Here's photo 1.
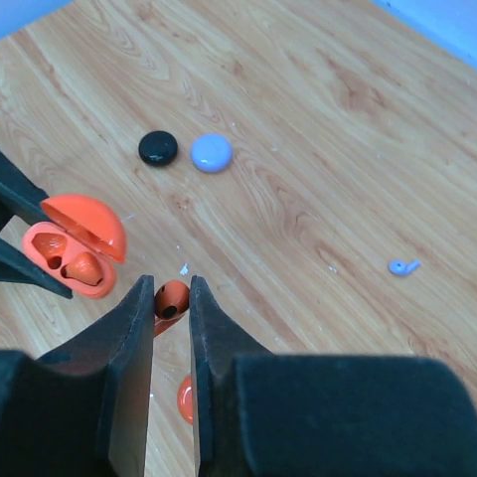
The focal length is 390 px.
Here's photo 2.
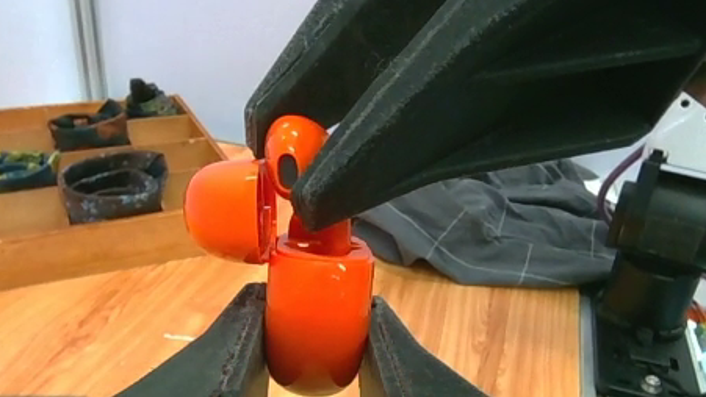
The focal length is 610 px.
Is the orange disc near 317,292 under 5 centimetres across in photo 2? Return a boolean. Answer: True
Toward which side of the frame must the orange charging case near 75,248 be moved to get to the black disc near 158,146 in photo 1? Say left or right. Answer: right
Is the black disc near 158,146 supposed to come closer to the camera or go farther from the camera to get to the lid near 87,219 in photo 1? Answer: closer
